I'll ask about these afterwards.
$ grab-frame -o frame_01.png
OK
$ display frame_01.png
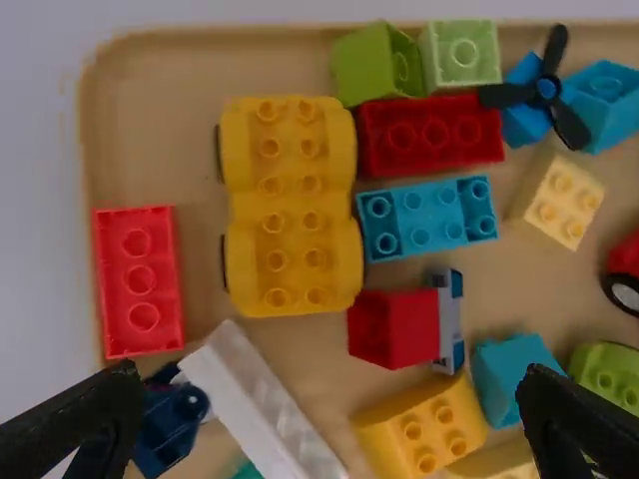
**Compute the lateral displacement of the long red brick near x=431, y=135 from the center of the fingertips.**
Right 48 mm.

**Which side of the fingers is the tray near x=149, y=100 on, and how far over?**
Left 85 mm.

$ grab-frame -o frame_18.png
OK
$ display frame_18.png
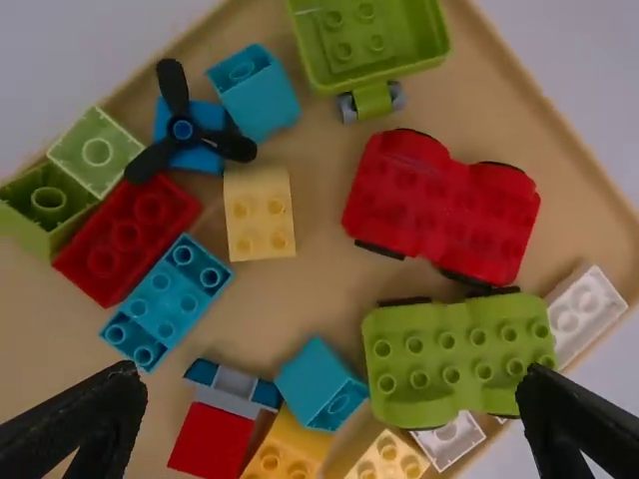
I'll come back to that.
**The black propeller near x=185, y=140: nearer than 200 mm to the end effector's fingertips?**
Yes.

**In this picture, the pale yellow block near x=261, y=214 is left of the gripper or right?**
Left.

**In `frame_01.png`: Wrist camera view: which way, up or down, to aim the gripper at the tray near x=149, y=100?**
Up.

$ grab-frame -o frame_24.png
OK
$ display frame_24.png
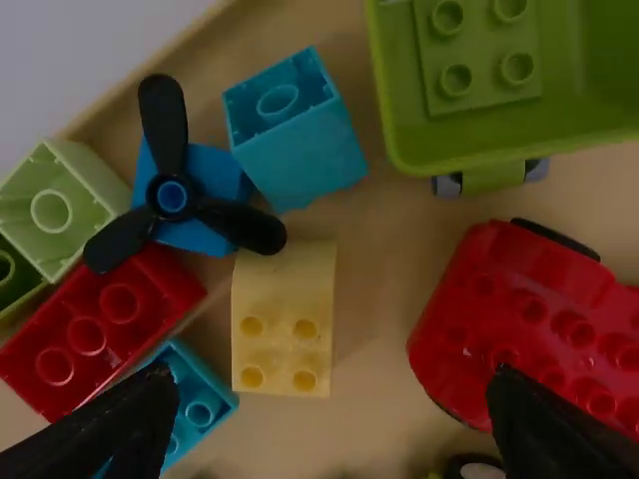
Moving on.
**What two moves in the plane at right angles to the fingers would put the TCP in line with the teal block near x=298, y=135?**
Left 9 mm, then up 53 mm.

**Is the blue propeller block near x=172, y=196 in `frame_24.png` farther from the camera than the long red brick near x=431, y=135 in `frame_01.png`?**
No.

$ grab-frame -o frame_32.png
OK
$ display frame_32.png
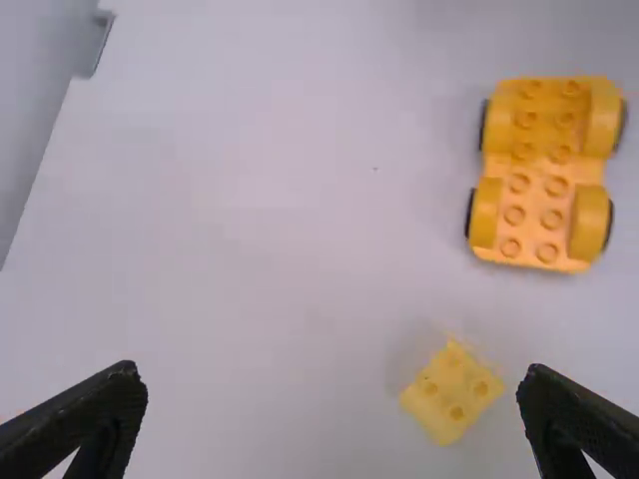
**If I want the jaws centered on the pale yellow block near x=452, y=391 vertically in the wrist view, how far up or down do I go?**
Down 74 mm.

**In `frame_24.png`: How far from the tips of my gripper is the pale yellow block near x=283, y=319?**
30 mm.

